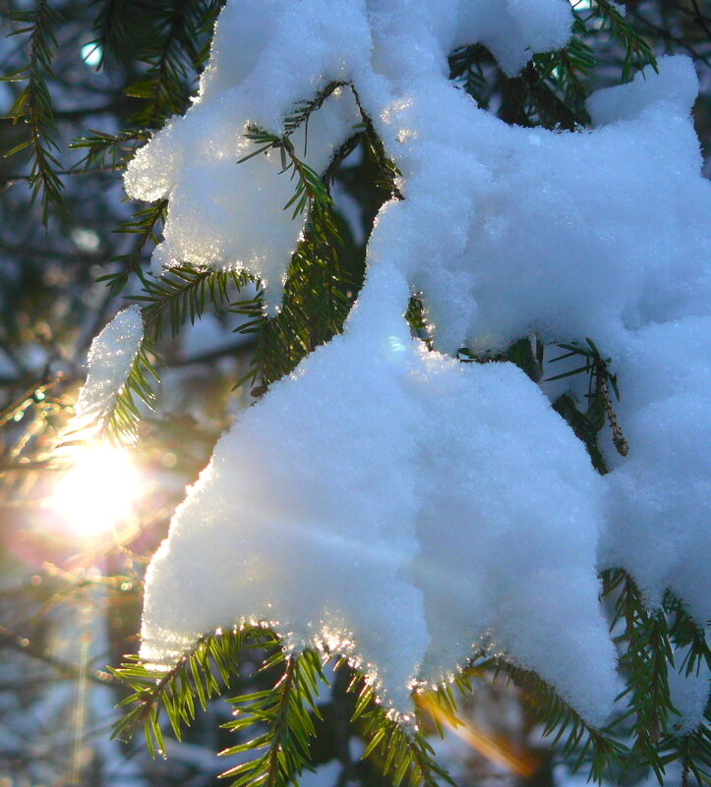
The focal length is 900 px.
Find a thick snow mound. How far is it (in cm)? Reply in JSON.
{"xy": [397, 523], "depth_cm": 36.3}
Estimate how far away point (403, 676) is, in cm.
34.8
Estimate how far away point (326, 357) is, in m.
0.397
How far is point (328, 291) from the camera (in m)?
0.476
